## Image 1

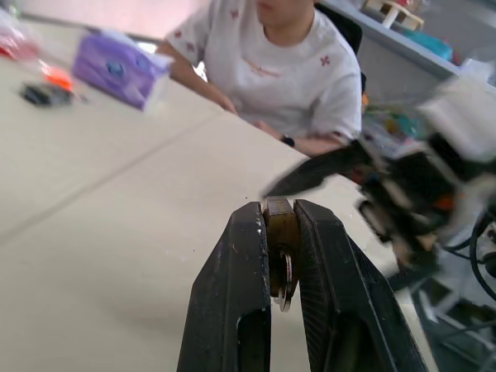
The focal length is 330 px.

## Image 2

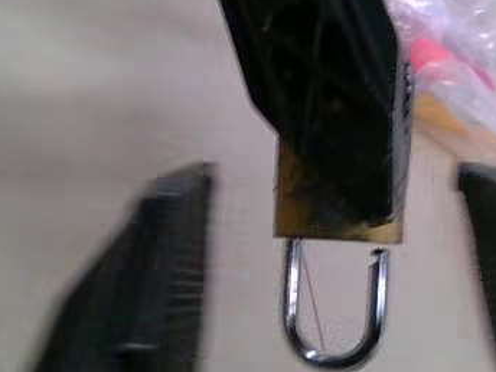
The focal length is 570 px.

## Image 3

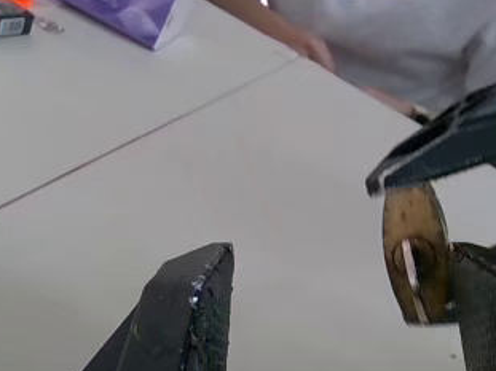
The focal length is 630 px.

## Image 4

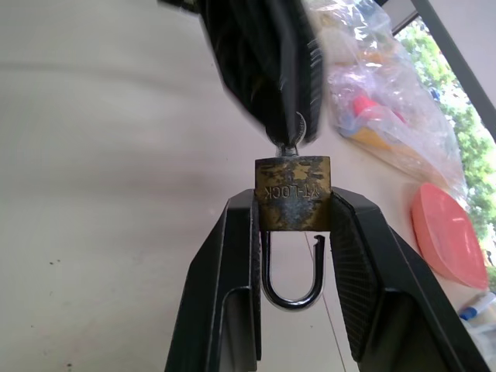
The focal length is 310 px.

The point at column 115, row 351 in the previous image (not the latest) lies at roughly 2.8 inches from the camera.
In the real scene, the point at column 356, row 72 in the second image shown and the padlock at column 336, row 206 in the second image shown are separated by 0.9 inches, point to point.
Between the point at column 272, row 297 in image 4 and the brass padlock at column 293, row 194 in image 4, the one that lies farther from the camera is the point at column 272, row 297 in image 4.
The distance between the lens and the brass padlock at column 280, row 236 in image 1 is 3.5 inches.
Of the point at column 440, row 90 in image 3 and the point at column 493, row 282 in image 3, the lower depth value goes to the point at column 493, row 282 in image 3.
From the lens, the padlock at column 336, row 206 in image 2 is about 3.8 inches away.
